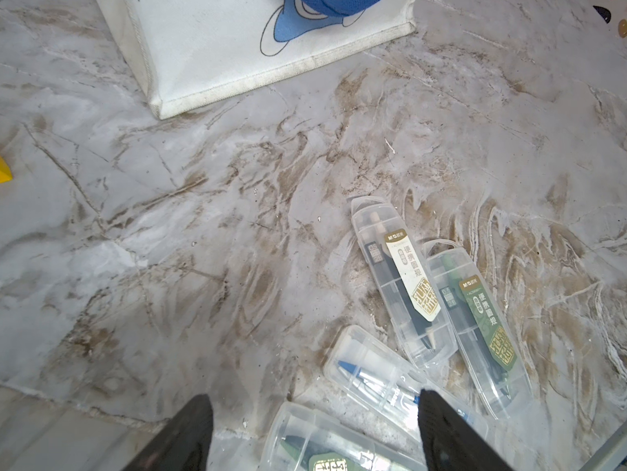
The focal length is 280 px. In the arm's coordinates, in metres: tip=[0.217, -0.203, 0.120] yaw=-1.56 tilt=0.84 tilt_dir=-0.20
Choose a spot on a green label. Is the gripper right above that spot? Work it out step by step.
Green label: pixel (481, 306)
Spot straight below the gripper: (284, 381)
Gap right in the picture ≈ 0.160 m
Gap up in the picture ≈ 0.050 m
Picture right, in the arm's axes = (cos(yaw), sin(yaw)) = (cos(-1.56), sin(-1.56)) = (0.011, -1.000)
Picture up, in the arm's axes = (-sin(yaw), cos(yaw)) = (1.000, 0.011)
Move = gap right × picture right + gap up × picture up = 0.160 × (0.011, -1.000) + 0.050 × (1.000, 0.011) = (0.052, -0.159) m
Target = tip + move = (0.217, -0.203) + (0.052, -0.159) = (0.269, -0.362) m
Distance to move = √(0.052² + (-0.159)²) = 0.167 m
Lined up (within 0.02 m)? 0.167 ≥ 0.02, so no
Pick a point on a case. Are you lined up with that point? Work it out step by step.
Case: pixel (427, 340)
Spot straight below the gripper: (284, 381)
Gap right in the picture ≈ 0.111 m
Gap up in the picture ≈ 0.026 m
Picture right, in the arm's axes = (cos(yaw), sin(yaw)) = (cos(-1.56), sin(-1.56)) = (0.011, -1.000)
Picture up, in the arm's axes = (-sin(yaw), cos(yaw)) = (1.000, 0.011)
Move = gap right × picture right + gap up × picture up = 0.111 × (0.011, -1.000) + 0.026 × (1.000, 0.011) = (0.027, -0.111) m
Target = tip + move = (0.217, -0.203) + (0.027, -0.111) = (0.244, -0.314) m
Distance to move = √(0.027² + (-0.111)²) = 0.114 m
Lined up (within 0.02 m)? 0.114 ≥ 0.02, so no
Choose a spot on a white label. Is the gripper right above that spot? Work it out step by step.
White label: pixel (397, 239)
Spot straight below the gripper: (284, 381)
Gap right in the picture ≈ 0.089 m
Gap up in the picture ≈ 0.100 m
Picture right, in the arm's axes = (cos(yaw), sin(yaw)) = (cos(-1.56), sin(-1.56)) = (0.011, -1.000)
Picture up, in the arm's axes = (-sin(yaw), cos(yaw)) = (1.000, 0.011)
Move = gap right × picture right + gap up × picture up = 0.089 × (0.011, -1.000) + 0.100 × (1.000, 0.011) = (0.101, -0.088) m
Target = tip + move = (0.217, -0.203) + (0.101, -0.088) = (0.318, -0.291) m
Distance to move = √(0.101² + (-0.088)²) = 0.134 m
Lined up (within 0.02 m)? 0.134 ≥ 0.02, so no
